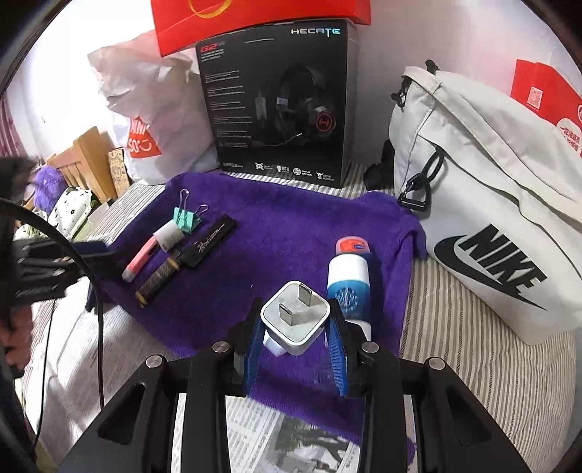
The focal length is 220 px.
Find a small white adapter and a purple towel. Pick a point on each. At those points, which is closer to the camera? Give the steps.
Small white adapter: at (294, 316), depth ~ 10.3 cm
Purple towel: at (286, 234), depth ~ 25.4 cm
Comparison: 10.3 < 25.4
Closer to the camera: small white adapter
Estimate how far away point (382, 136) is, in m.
0.313
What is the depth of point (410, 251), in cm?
19.1
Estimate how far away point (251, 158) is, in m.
0.327
